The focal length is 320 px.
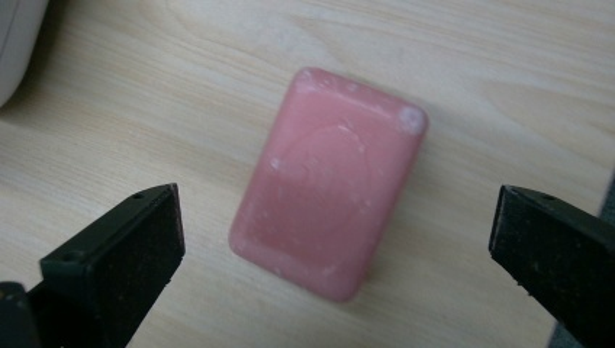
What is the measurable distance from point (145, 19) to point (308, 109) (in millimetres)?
104

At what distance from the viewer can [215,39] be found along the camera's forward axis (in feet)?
0.48

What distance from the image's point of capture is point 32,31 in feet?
0.45

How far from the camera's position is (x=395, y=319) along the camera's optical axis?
0.439 feet

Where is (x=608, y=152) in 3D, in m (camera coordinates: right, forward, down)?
(0.117, 0.121, -0.008)

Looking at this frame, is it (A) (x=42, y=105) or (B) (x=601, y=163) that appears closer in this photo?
(B) (x=601, y=163)

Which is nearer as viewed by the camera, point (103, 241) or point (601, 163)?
point (103, 241)

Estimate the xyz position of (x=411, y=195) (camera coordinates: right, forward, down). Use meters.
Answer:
(0.044, 0.134, 0.009)

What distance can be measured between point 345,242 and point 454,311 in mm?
62

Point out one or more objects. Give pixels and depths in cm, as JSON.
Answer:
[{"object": "dish", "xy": [18, 44], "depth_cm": 13.2}, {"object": "pink soap bar", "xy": [329, 180], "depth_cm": 11.0}]

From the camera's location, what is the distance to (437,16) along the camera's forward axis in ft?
0.43

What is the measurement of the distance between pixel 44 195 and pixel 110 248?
14.0 centimetres

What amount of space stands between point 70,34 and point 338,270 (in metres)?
0.17

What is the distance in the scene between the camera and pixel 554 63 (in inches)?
4.92

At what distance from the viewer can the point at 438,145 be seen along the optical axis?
13.2 cm

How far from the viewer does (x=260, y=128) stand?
0.14 m

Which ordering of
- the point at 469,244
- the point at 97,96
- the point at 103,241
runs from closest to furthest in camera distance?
the point at 103,241 < the point at 469,244 < the point at 97,96

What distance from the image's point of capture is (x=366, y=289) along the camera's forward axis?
0.14 meters
